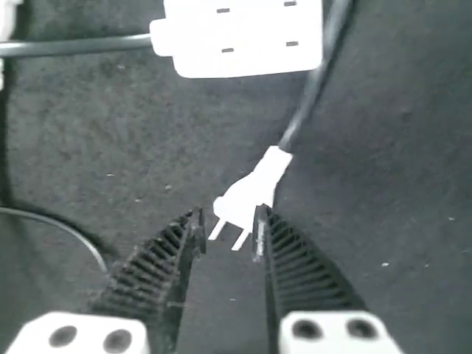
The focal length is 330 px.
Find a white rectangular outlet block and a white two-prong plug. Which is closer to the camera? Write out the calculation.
White rectangular outlet block: pixel (215, 38), depth ≈ 10.9 cm
White two-prong plug: pixel (234, 208), depth ≈ 15.7 cm
Compare the depths: 10.9 < 15.7
Closer to the camera: white rectangular outlet block
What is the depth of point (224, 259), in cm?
17.1
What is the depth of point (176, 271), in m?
0.096
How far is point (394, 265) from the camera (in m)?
0.168
